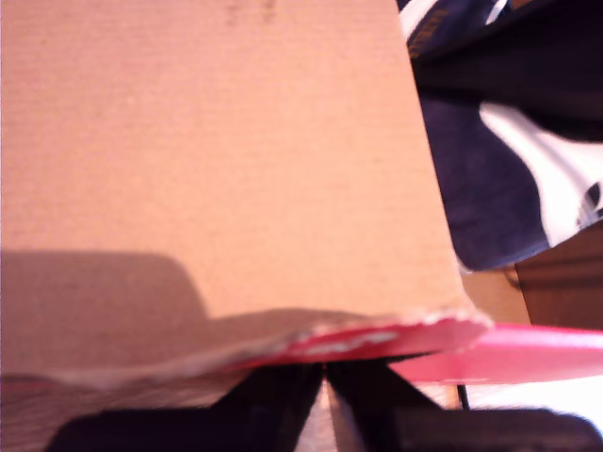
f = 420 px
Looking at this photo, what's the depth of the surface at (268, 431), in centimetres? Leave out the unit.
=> 6.3
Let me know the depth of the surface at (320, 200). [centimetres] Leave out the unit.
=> 9.7
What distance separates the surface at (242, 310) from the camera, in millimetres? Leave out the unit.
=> 85
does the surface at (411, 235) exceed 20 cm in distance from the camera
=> No
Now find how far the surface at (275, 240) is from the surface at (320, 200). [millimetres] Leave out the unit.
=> 14
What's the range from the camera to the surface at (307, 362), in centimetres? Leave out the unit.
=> 9.8
